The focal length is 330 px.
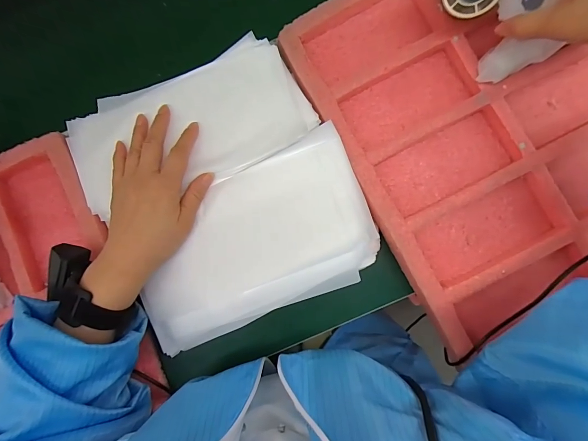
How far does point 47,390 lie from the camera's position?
0.25 m

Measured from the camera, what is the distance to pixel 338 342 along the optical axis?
17.17 inches

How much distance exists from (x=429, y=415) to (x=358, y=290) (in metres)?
0.27

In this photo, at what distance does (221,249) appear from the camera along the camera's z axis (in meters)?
0.34

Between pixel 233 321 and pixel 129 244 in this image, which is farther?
pixel 233 321

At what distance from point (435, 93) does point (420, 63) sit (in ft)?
0.12

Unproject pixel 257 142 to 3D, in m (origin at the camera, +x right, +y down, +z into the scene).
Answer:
(-0.040, -0.082, 0.344)

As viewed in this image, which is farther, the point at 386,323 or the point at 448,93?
the point at 386,323

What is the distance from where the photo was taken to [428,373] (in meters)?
0.48

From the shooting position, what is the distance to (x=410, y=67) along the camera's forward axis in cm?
37.7

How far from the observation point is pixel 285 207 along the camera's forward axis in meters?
0.35

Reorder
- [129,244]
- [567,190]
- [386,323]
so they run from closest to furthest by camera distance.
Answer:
[129,244] → [567,190] → [386,323]

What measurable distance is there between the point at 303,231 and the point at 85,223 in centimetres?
23.1

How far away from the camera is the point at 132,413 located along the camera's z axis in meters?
0.30

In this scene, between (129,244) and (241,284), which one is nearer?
(129,244)

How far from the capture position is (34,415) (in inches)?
9.60

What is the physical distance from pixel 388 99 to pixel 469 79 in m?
0.09

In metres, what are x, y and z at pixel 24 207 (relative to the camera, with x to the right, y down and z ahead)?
(-0.293, -0.015, 0.337)

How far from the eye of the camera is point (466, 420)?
0.708ft

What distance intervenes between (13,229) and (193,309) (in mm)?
210

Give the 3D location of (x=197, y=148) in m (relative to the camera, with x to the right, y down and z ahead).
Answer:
(-0.102, -0.075, 0.338)

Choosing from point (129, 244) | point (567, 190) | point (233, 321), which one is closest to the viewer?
point (129, 244)

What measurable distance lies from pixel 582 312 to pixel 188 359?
34.6 cm
